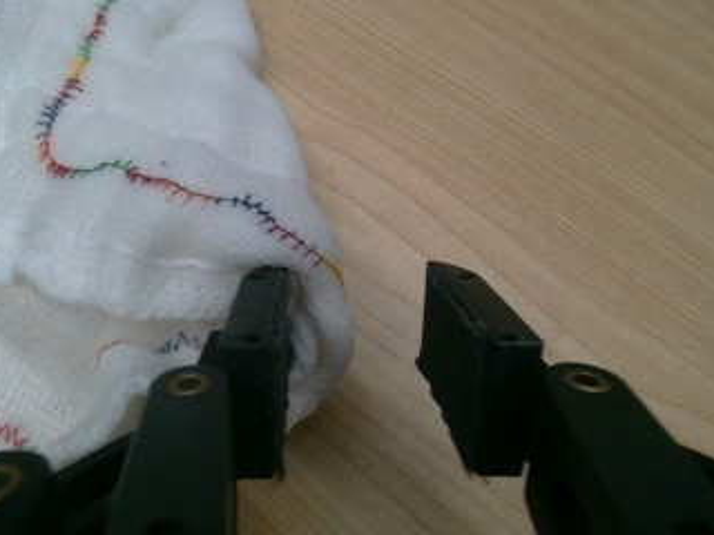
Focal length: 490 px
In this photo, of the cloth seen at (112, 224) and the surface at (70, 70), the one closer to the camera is the cloth seen at (112, 224).
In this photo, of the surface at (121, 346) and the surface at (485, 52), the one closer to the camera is the surface at (121, 346).
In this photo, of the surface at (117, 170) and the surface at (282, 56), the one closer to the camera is the surface at (117, 170).
